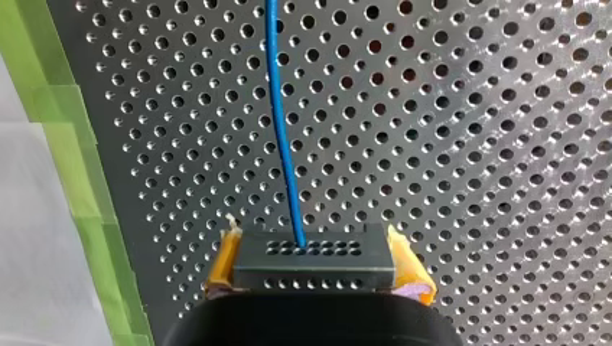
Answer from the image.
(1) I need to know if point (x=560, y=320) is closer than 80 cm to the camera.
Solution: yes
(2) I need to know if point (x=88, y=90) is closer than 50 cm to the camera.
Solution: yes
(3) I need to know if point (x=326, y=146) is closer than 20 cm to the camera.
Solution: no
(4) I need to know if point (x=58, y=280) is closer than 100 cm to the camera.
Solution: yes
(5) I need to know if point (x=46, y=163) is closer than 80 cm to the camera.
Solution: yes
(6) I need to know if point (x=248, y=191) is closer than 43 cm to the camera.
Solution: yes
